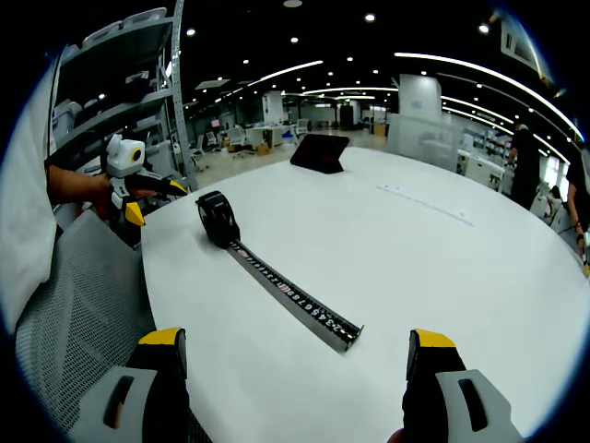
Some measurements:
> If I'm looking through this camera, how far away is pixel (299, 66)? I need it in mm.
That's 3836 millimetres.
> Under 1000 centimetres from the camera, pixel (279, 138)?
Yes
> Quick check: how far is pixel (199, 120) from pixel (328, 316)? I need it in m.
Around 6.564 metres.
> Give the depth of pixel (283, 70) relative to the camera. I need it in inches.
159.2 inches.
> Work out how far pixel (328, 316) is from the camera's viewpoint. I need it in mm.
Approximately 188 millimetres.
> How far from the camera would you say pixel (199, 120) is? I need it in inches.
The depth is 186.3 inches.
